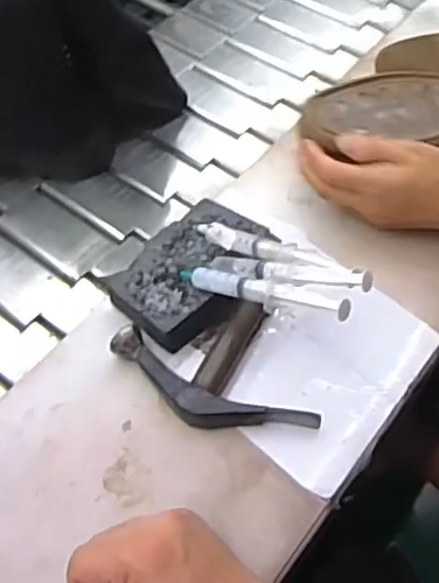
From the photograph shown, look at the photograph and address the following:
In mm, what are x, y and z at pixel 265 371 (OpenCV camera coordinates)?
(38, 64, 527)

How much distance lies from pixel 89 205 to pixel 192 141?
145 millimetres

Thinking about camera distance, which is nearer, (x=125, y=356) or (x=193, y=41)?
(x=125, y=356)

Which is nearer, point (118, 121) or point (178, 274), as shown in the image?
point (178, 274)

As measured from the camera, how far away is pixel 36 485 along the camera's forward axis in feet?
1.62

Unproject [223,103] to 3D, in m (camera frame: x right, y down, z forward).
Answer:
(0.006, -0.228, 0.805)

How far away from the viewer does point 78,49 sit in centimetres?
64.9

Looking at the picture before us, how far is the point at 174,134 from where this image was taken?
2.555 feet

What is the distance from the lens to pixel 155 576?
375 millimetres

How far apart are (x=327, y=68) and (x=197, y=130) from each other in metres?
0.19

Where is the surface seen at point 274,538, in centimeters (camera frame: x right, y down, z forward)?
(3.9, 17.3, 46.0)

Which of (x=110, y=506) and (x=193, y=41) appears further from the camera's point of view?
(x=193, y=41)

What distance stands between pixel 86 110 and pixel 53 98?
3.8 cm

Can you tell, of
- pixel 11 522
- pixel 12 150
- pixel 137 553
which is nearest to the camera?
pixel 137 553

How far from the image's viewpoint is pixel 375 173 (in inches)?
21.50

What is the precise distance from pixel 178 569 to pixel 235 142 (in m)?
0.51

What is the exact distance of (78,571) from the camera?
39.0 centimetres

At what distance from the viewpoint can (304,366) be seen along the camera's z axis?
0.53m

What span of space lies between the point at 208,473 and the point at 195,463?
0.041 feet

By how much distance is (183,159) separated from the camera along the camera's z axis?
2.474 feet

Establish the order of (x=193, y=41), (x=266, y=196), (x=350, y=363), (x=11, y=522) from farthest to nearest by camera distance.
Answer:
(x=193, y=41) → (x=266, y=196) → (x=350, y=363) → (x=11, y=522)

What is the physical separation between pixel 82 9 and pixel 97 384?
34.4cm

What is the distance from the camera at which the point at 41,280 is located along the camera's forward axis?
668 millimetres
